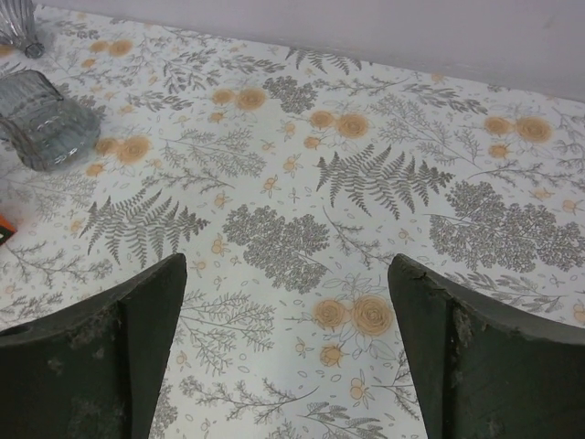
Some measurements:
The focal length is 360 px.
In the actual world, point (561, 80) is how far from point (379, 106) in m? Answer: 0.224 metres
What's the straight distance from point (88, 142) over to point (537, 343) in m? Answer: 0.549 metres
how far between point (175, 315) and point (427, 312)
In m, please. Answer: 0.091 metres
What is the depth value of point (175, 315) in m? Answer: 0.138 metres
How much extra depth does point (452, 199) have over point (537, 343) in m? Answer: 0.334 metres
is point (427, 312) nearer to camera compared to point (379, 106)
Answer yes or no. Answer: yes
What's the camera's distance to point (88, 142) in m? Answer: 0.488 metres
